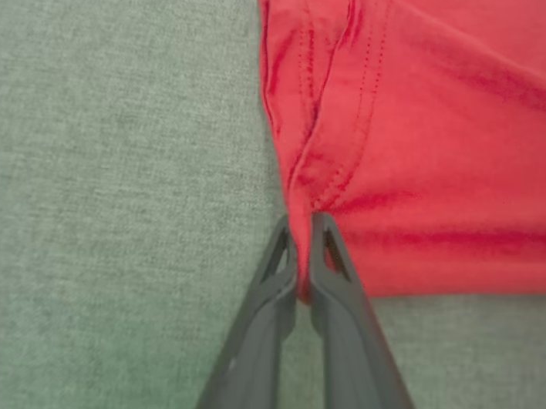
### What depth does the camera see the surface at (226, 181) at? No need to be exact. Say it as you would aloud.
twelve centimetres

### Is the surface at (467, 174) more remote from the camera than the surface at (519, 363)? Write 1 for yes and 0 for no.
1

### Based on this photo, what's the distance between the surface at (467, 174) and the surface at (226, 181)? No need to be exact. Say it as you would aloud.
eight centimetres

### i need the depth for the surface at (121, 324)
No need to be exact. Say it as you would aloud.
ten centimetres

